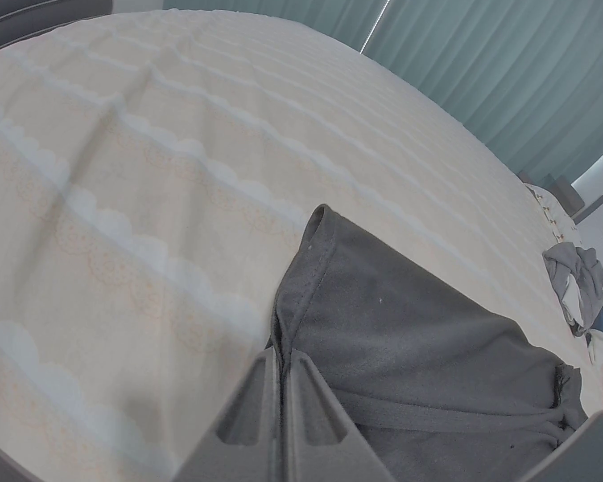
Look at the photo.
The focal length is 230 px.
**Distance from camera: which is greater, pixel 235,301 or pixel 257,63?
A. pixel 257,63
B. pixel 235,301**
A

**From where this photo was taken, how far away is pixel 391,146?
A. 450 millimeters
B. 299 millimeters**
B

**What's the depth to pixel 216,136?
A. 168 millimeters
B. 313 millimeters**
A

**Depth of pixel 243,224 from the viewer?
A. 68 millimeters
B. 137 millimeters
C. 194 millimeters
D. 96 millimeters**
B

**What depth does the camera see pixel 414,209 at?
A. 233 millimeters
B. 458 millimeters
C. 900 millimeters**
A

